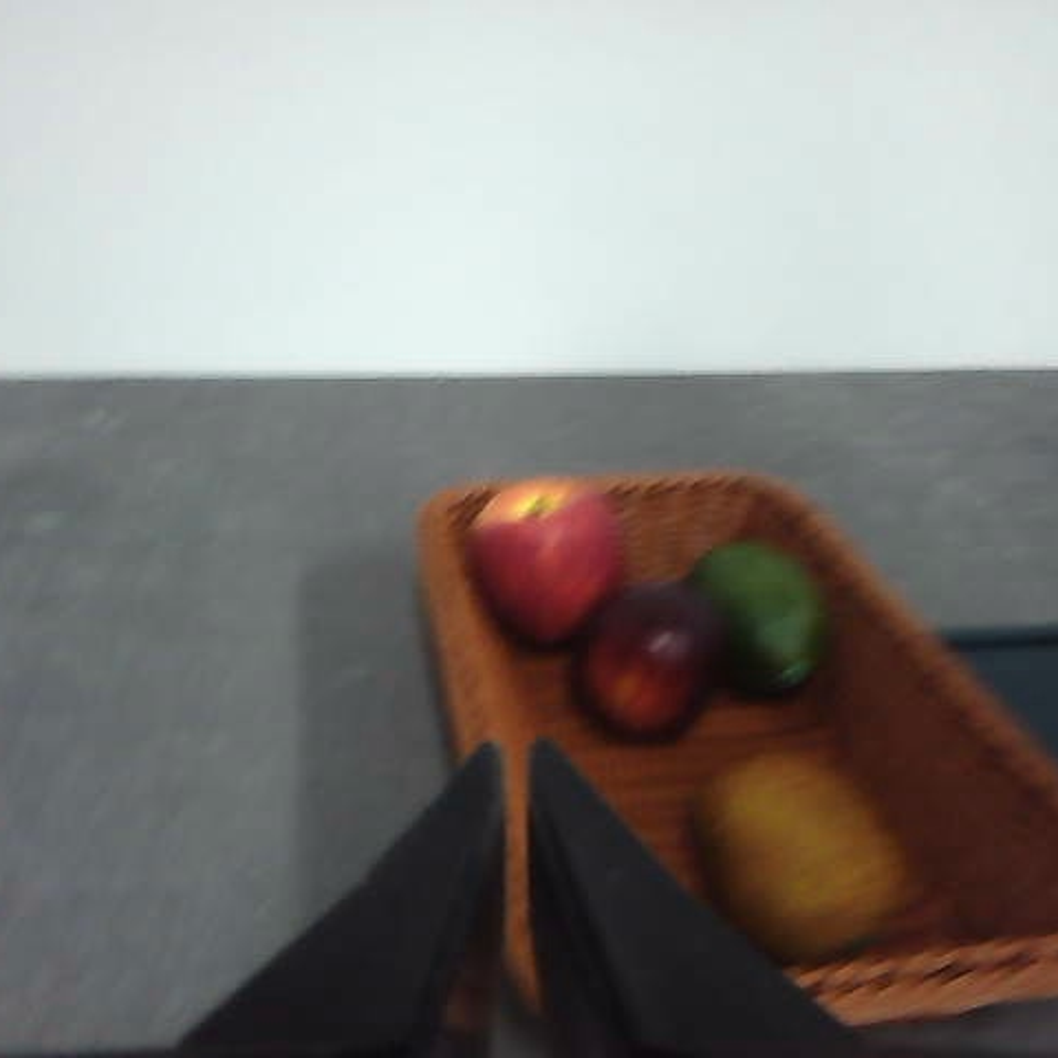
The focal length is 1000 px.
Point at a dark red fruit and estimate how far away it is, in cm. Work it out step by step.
Pixel: (649, 655)
Opposite edges: (615, 728), (687, 584)
Apparent size = sqrt((687 - 615)^2 + (728 - 584)^2) = 161 px
Physical size ≈ 6.5 cm
Distance = focal length * physical size / apparent size = 1000 * 6.5 / 161 = 40.4 cm
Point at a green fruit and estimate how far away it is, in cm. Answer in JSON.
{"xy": [768, 596], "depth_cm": 42.2}
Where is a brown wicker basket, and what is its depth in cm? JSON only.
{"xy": [1041, 902], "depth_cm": 31.7}
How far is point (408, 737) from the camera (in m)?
0.421
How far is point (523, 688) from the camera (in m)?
0.438
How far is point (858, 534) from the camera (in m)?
0.597
